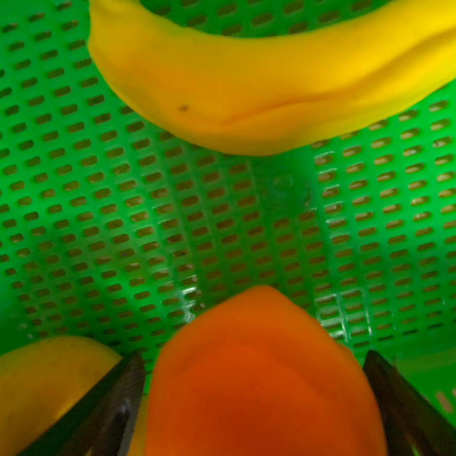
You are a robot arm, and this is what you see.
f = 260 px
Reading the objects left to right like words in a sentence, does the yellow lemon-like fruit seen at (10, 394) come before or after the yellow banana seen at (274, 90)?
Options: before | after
before
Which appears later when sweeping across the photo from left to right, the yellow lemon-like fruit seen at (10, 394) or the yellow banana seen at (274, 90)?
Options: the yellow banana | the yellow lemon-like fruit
the yellow banana
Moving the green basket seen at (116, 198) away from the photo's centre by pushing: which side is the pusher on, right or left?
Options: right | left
right
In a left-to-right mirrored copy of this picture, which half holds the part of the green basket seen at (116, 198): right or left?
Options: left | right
right
